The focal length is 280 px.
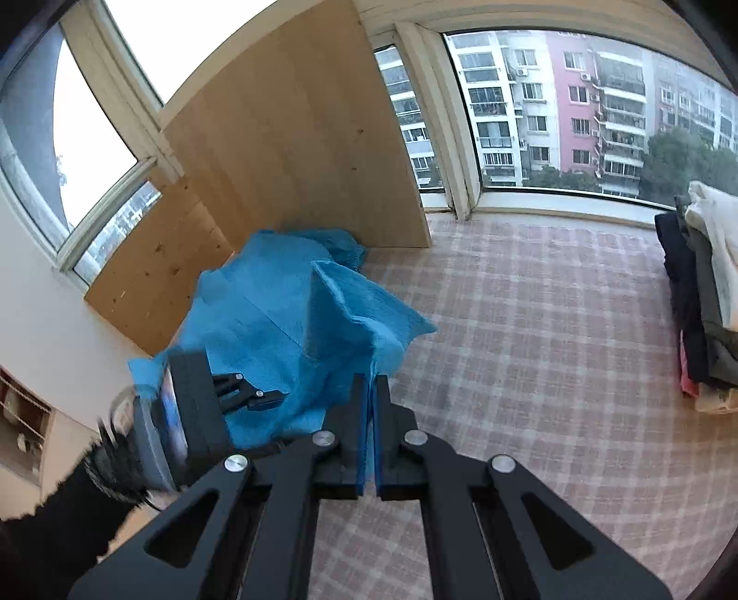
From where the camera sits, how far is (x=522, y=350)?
11.72 inches

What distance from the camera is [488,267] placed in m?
0.39

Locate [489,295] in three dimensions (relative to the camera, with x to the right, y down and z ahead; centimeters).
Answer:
(16.1, -1.7, 36.0)

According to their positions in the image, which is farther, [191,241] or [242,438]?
[191,241]

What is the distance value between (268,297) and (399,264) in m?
0.21

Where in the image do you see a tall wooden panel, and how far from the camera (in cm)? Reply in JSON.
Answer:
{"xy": [300, 162], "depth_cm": 43.3}

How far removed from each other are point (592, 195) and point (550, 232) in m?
0.12

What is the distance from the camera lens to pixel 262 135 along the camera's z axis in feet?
1.36

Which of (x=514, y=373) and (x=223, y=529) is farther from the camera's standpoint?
(x=514, y=373)

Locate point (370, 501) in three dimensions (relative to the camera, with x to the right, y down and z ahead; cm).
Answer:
(0.0, 21.0, 25.8)

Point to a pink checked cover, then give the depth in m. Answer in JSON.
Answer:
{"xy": [531, 346], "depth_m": 0.295}

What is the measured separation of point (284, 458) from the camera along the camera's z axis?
67 millimetres

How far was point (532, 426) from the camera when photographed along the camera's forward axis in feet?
0.80

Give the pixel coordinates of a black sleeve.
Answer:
(69, 508)

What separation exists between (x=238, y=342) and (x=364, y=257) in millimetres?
263

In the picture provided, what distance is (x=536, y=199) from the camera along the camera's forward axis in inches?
15.64

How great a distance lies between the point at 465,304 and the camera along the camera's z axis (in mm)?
366

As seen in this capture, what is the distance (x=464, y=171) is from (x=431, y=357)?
0.948 ft

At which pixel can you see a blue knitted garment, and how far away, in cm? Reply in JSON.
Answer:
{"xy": [277, 314], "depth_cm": 36.8}

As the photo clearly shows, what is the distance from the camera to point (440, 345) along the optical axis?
1.129 feet
